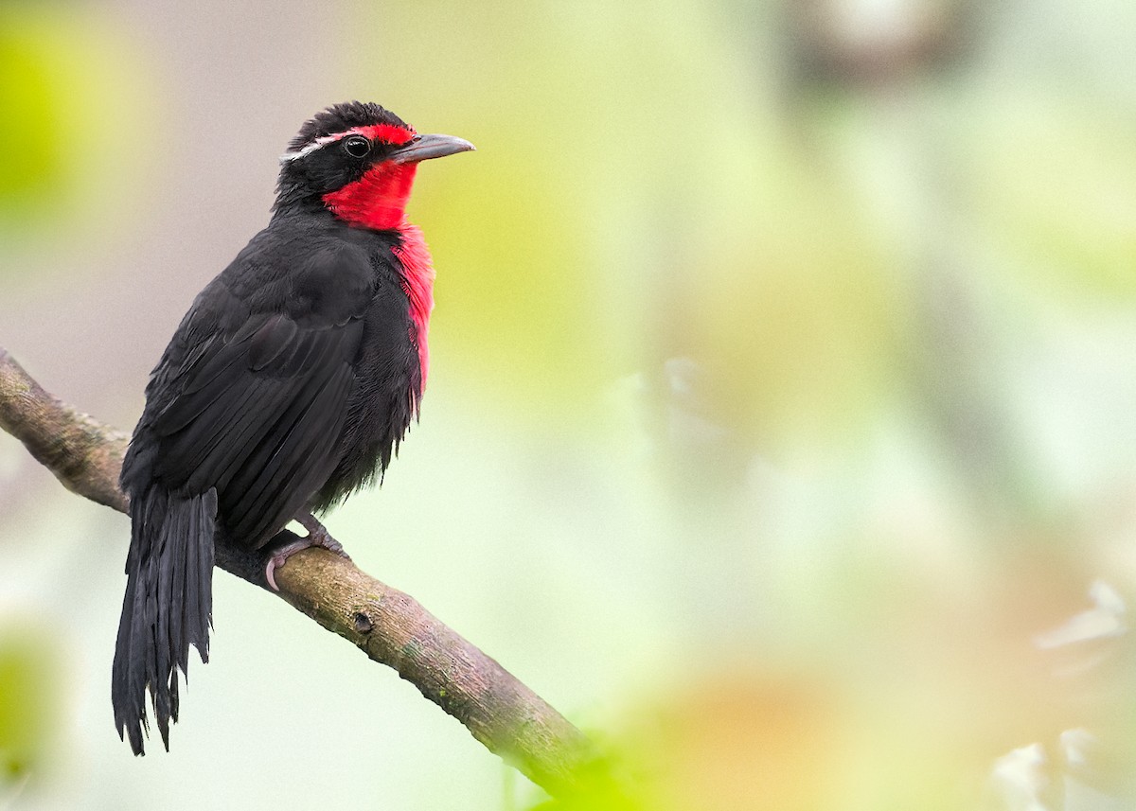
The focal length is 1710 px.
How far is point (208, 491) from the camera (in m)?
0.446
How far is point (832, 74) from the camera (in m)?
0.457
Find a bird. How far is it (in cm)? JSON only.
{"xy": [275, 392], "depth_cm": 45.5}
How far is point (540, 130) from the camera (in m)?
0.452
